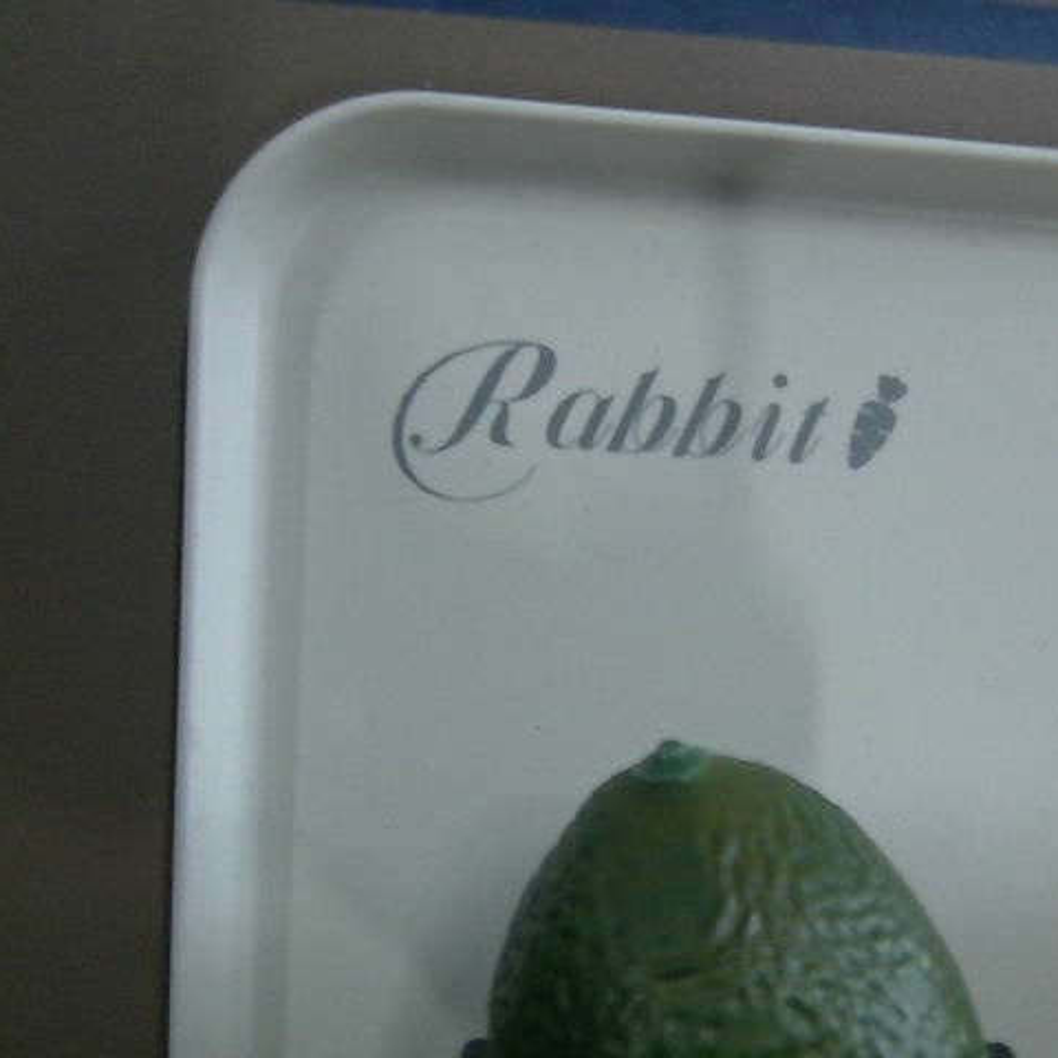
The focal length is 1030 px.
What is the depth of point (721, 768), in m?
0.137
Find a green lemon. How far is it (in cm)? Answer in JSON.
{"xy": [710, 913], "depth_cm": 12.0}
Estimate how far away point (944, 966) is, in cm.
12.8
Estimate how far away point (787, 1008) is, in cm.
11.4
